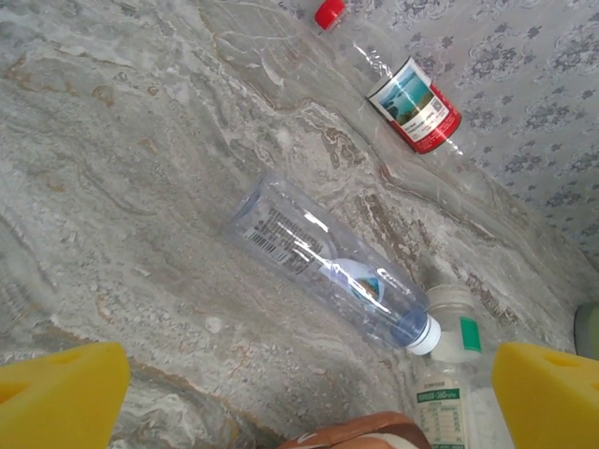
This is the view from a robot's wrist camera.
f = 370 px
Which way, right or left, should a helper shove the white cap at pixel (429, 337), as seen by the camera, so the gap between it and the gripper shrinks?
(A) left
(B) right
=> A
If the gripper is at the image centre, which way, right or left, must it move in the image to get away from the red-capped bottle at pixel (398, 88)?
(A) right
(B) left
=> B
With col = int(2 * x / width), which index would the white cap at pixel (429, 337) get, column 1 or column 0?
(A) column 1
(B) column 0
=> A
